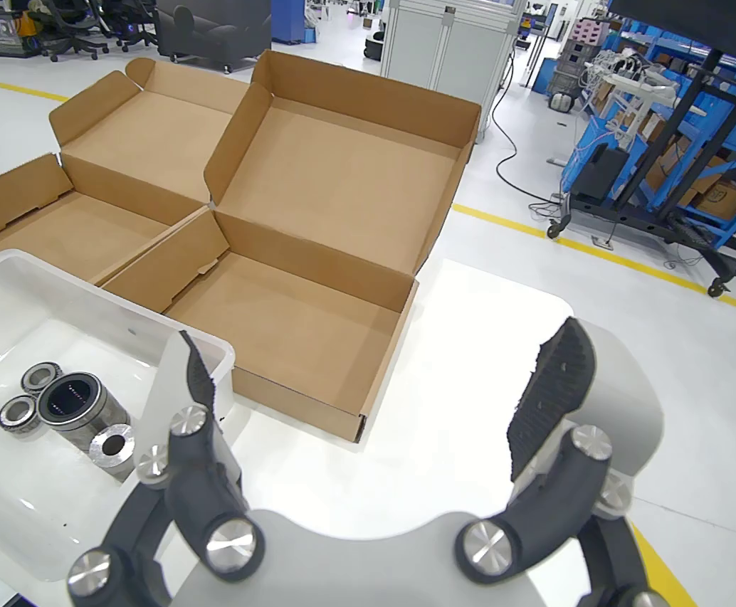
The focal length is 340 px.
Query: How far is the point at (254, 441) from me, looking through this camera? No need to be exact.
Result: 350mm
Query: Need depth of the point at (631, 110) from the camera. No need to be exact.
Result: 1951mm
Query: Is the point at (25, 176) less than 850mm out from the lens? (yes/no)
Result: yes
